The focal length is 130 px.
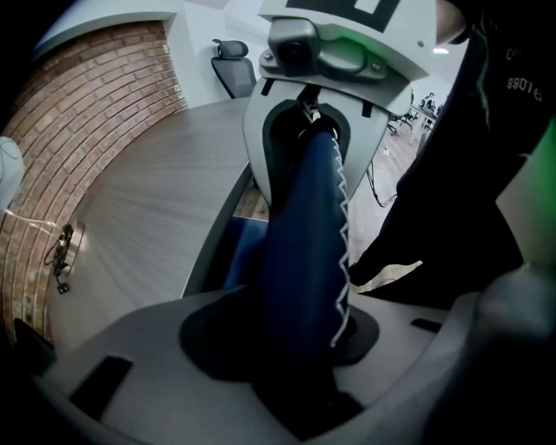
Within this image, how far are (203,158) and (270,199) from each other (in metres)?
0.16

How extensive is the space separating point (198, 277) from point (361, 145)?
0.17 metres

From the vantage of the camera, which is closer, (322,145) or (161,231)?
(322,145)

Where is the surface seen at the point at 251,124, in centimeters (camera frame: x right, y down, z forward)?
(-2.0, -7.2, 8.3)

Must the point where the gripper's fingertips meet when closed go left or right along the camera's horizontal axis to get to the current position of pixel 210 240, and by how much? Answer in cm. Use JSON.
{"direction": "left", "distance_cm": 7.6}

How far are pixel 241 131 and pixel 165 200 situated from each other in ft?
0.63

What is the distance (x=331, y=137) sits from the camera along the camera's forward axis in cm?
8.1

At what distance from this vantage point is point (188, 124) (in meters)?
0.31

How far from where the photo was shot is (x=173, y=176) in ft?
0.55

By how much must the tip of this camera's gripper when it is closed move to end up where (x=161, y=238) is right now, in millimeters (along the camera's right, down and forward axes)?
(-137, -35, 4)

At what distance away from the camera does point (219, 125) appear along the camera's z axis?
0.26 m

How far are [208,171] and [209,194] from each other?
0.05 m

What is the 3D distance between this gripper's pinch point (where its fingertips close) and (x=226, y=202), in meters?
0.10

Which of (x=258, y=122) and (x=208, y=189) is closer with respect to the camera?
(x=258, y=122)

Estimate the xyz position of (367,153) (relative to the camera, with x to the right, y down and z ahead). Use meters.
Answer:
(0.060, -0.046, 0.072)

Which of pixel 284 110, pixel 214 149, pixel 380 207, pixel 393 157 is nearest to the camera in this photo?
pixel 284 110

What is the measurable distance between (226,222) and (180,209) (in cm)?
5.9

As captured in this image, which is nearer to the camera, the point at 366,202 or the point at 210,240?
the point at 210,240

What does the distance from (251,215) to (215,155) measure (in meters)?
0.83

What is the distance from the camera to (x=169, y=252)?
106mm

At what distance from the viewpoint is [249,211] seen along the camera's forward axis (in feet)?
3.38

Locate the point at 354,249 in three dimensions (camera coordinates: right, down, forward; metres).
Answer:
(0.539, 0.196, 0.849)

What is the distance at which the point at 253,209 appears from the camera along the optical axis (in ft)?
3.42

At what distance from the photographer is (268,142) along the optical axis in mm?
87

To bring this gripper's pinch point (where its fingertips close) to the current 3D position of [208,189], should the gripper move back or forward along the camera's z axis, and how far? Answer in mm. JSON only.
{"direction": "forward", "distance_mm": 35}

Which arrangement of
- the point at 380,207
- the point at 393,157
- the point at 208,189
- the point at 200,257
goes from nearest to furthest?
the point at 200,257, the point at 208,189, the point at 380,207, the point at 393,157

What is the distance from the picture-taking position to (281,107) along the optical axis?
71 mm
